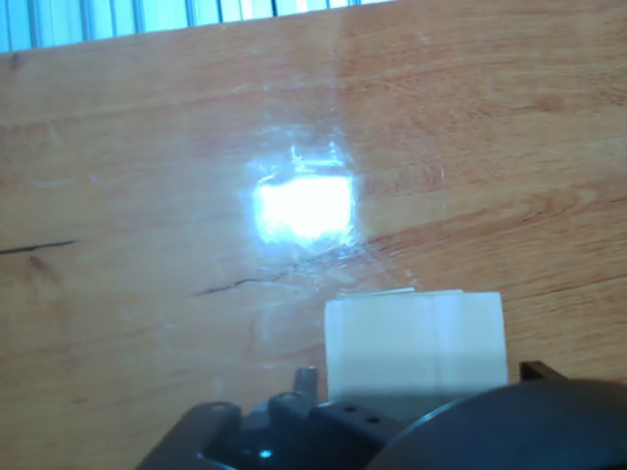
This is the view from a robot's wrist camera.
[request] Guess how far the top block at (416, 342) is from the lens.
[reply] approx. 193 mm
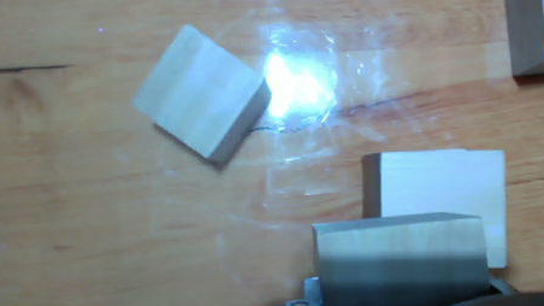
[request] Guess how far the spot at (512, 5) is from the lens.
[reply] approx. 368 mm
